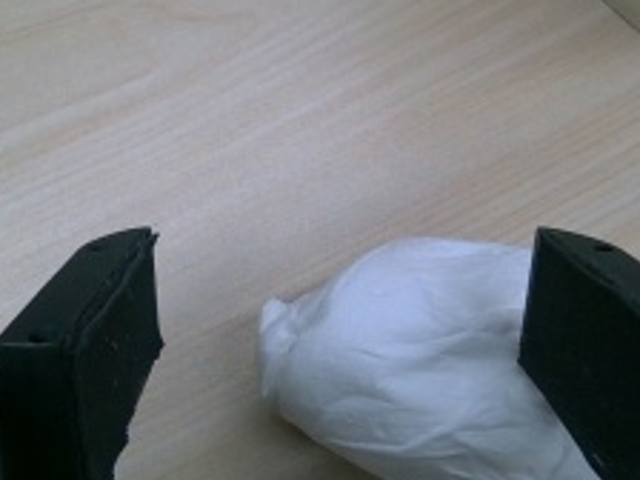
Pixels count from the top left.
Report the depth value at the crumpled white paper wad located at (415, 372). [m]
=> Somewhere near 0.095 m.
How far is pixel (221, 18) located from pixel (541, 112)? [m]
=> Straight line: 0.092 m.
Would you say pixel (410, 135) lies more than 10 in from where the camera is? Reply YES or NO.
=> NO
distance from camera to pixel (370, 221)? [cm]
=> Roughly 15.2 cm.
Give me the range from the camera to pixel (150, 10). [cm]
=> 17.4 cm or so.
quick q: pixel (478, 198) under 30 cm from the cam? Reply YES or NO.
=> YES
